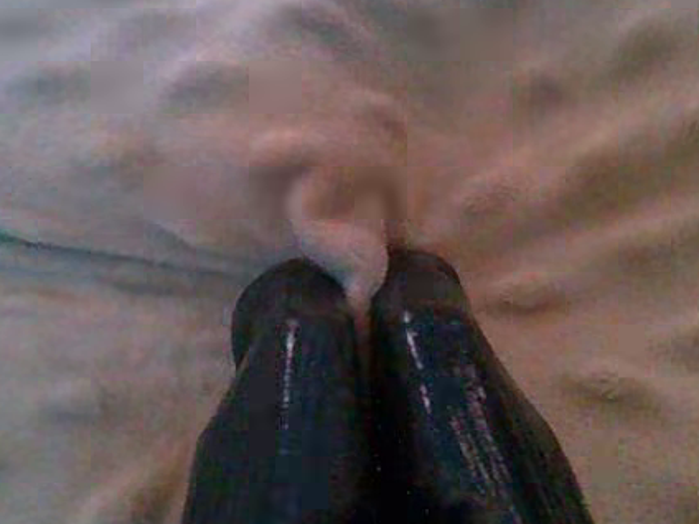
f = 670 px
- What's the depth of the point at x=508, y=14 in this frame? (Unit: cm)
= 10.8
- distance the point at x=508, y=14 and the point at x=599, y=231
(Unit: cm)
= 3.8
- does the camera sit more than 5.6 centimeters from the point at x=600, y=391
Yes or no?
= Yes
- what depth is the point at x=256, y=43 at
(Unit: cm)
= 9.5
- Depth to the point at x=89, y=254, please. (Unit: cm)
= 9.9
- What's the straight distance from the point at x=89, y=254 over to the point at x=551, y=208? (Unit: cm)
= 7.1
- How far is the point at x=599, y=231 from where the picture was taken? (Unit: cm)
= 10.8
